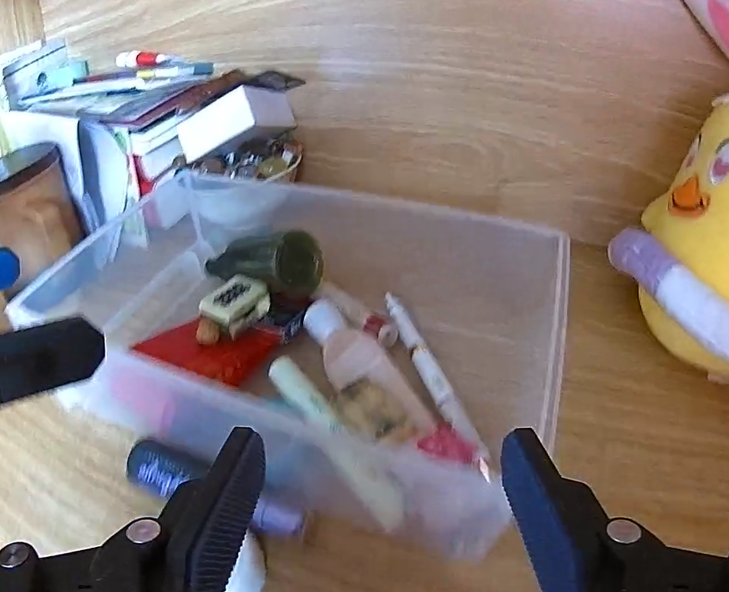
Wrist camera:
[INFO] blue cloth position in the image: not visible
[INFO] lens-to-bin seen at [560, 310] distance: 18.9 centimetres
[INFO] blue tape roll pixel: not found
